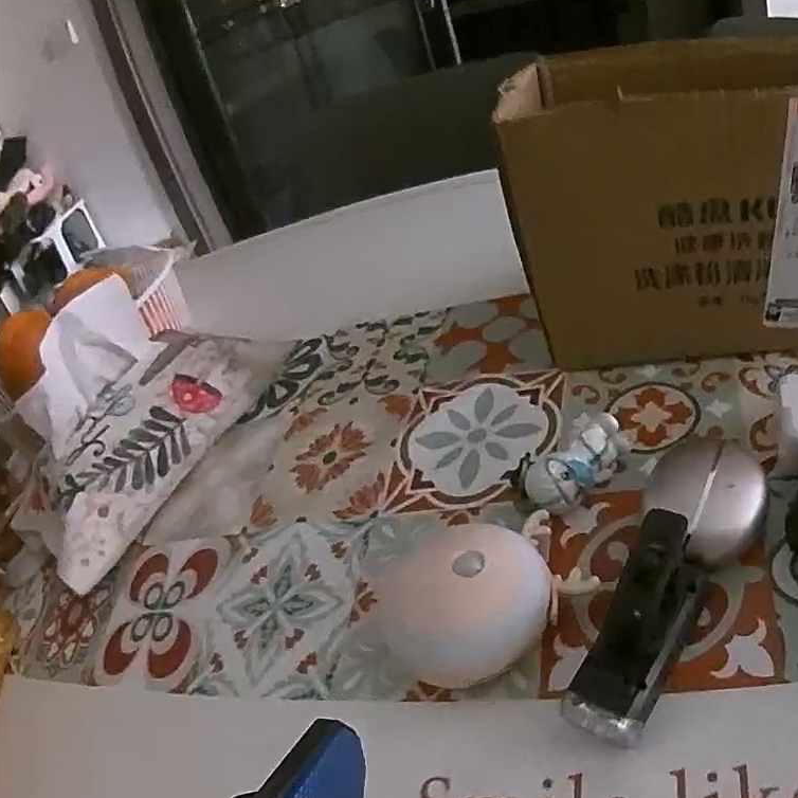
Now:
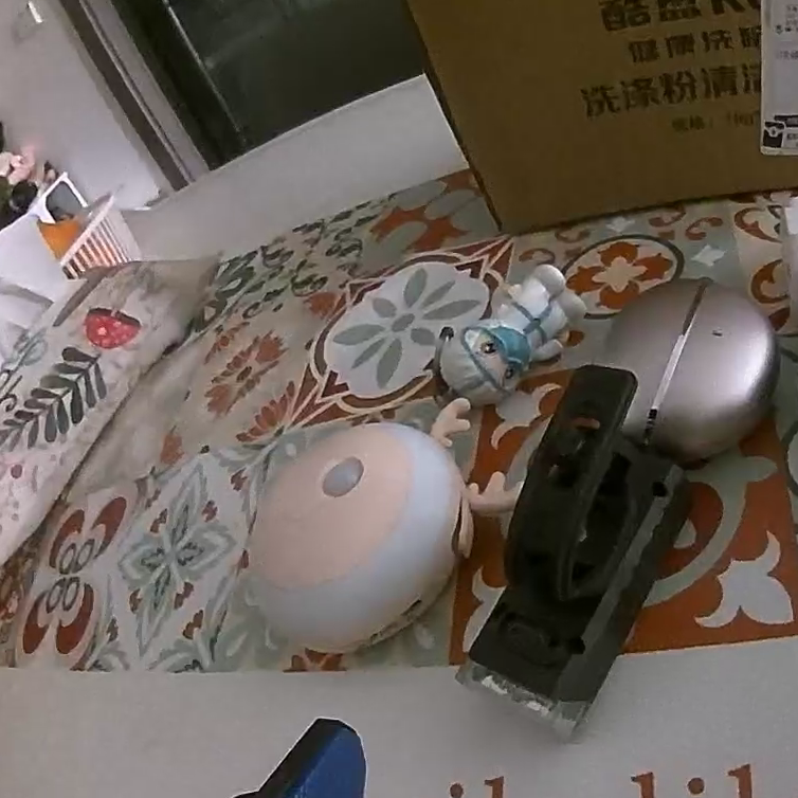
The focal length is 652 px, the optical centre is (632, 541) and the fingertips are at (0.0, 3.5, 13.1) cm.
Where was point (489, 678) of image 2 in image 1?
[583, 705]
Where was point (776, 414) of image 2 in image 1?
[765, 537]
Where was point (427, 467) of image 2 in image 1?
[529, 560]
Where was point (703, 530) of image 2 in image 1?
[715, 614]
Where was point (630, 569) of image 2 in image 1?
[673, 639]
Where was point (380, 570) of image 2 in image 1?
[501, 632]
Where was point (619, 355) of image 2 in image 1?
[665, 494]
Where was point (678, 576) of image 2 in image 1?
[699, 644]
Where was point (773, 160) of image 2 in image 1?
[771, 330]
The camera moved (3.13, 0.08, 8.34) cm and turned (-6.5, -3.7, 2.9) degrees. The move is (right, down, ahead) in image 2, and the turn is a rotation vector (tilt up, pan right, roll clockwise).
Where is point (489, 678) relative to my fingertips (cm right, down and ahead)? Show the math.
Same point in image 1: (583, 705)
Lens distortion: small
Without the rotation = (583, 705) rotated by (6.5, 3.7, -2.9) degrees = (632, 629)
Disparity in x = 632 - 489 = 143 px
Pixels from centre = 632 - 632 = 0 px
Depth = (focal length * move right - pixels from centre * move ahead) / disparity = (652 * 3.13 - 0 * 8.34) / 143 = (2040.76 - 0) / 143 = 2040.76 / 143 = 14.3 cm
Right of the camera = (x - centre x) * depth / focal length = (489 - 632) * 14.3 / 652 = -3.1 cm
Down from the camera = (y - centre y) * depth / focal length = (678 - 541) * 14.3 / 652 = 3.0 cm
Offset = (right, down, depth) - fingertips = (-3.1, 3.0, 14.3) - (0.0, 3.5, 13.1) = (-3.1, -0.5, 1.2) cm
If I closed now, would that point be between the fingertips? maybe
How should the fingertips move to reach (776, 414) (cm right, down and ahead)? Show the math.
Same point in image 1: (765, 537)
Lens distortion: too large to triangulate
Depth ≈ 18.4 cm
Right of the camera ≈ 4.2 cm
Down from the camera ≈ -3.7 cm
Offset = (right, down, depth) - fingertips = (4.2, -3.7, 18.4) - (0.0, 3.5, 13.1) = (4.2, -7.2, 5.3) cm
If I closed now, would that point be between the fingertips? no
